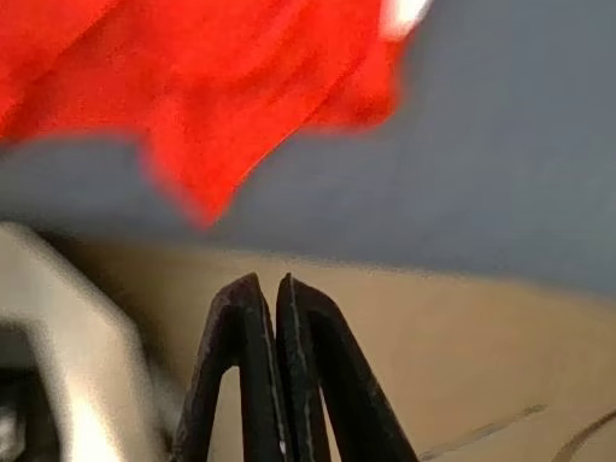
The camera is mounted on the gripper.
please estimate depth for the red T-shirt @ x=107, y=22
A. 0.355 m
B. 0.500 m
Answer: A. 0.355 m
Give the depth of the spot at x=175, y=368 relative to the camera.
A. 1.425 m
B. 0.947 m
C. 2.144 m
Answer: B. 0.947 m
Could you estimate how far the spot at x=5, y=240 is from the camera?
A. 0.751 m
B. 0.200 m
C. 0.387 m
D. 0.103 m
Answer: A. 0.751 m
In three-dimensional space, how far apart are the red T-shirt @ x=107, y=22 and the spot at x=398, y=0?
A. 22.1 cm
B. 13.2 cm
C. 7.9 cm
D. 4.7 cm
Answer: B. 13.2 cm
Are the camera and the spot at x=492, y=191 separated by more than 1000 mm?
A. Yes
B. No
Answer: B. No
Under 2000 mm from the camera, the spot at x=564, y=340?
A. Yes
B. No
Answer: A. Yes
